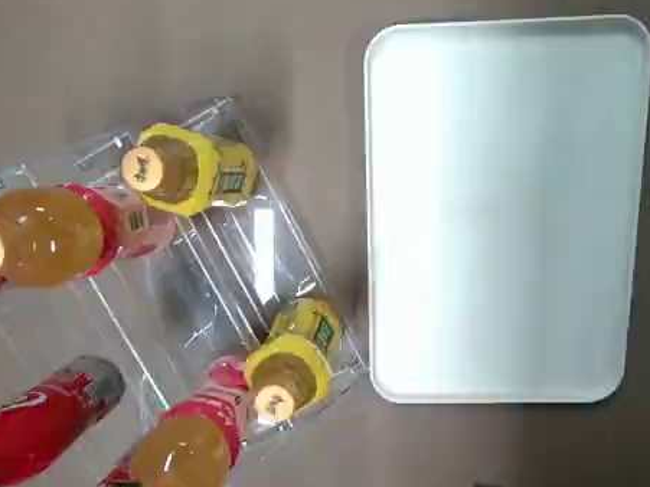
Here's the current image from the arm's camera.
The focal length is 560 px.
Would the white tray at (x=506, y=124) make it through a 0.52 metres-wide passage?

Yes.

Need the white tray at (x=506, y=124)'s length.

About 0.379 metres.

